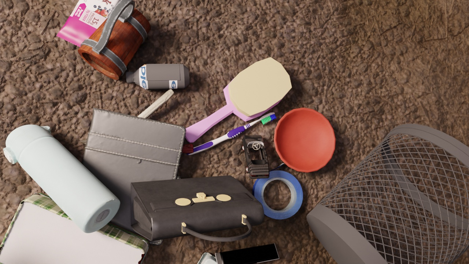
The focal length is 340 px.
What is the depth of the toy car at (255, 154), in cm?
61.1
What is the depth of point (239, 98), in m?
0.609
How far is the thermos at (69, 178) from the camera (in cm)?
52.1
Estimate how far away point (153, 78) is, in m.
0.586
